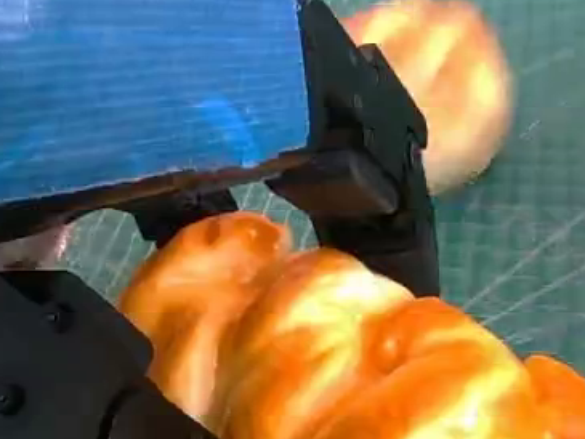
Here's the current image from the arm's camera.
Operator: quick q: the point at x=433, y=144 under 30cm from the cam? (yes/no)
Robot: Yes.
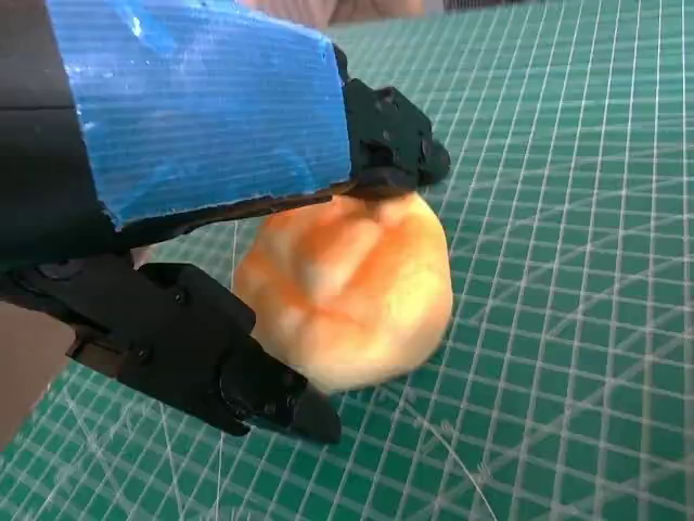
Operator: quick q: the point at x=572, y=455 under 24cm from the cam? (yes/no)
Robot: Yes.
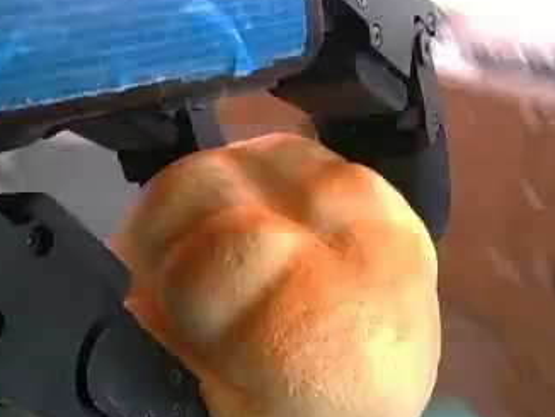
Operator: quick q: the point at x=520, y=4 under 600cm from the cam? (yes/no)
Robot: Yes.
